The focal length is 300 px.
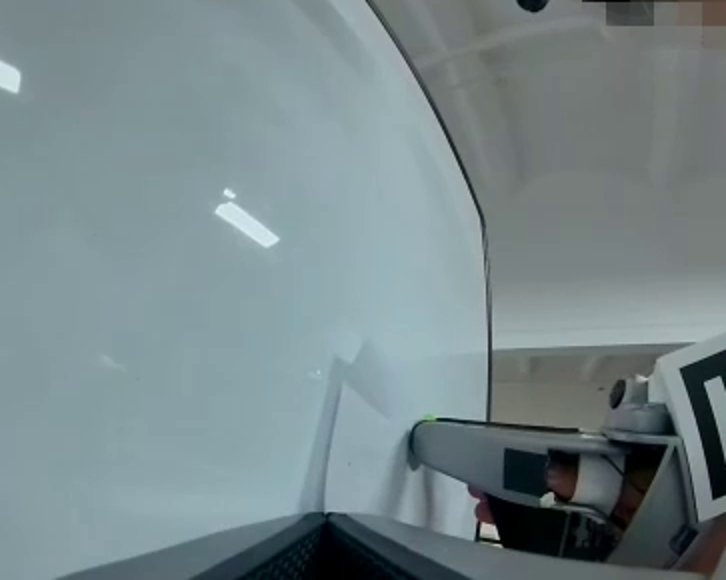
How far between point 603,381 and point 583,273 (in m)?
3.820

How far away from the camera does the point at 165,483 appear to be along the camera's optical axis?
0.052 m

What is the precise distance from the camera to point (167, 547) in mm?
46

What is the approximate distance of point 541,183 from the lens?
9.444 ft

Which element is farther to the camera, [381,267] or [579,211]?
[579,211]

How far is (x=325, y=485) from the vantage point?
0.316 ft

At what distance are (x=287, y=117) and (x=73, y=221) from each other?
9.7cm

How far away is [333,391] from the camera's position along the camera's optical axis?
0.112 meters

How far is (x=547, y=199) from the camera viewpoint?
290.0cm

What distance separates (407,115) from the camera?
0.280 meters

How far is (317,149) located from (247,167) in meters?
0.049

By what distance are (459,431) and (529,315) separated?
279.2 cm

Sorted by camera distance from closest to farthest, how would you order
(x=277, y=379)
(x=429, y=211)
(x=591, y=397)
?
(x=277, y=379) < (x=429, y=211) < (x=591, y=397)

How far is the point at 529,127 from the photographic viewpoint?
240.8 centimetres

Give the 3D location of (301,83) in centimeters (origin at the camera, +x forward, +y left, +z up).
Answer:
(13.8, 2.8, 10.2)

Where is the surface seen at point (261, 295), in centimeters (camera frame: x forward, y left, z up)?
(9.2, 3.2, -0.1)

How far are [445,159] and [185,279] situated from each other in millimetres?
382

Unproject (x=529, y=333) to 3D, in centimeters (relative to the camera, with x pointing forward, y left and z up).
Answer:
(245.2, -143.7, -32.1)

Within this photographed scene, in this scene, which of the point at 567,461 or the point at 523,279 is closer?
the point at 567,461

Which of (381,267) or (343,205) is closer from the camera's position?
(343,205)

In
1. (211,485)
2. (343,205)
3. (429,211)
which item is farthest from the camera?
(429,211)

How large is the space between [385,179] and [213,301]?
0.152 metres

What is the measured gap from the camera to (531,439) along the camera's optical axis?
118 millimetres
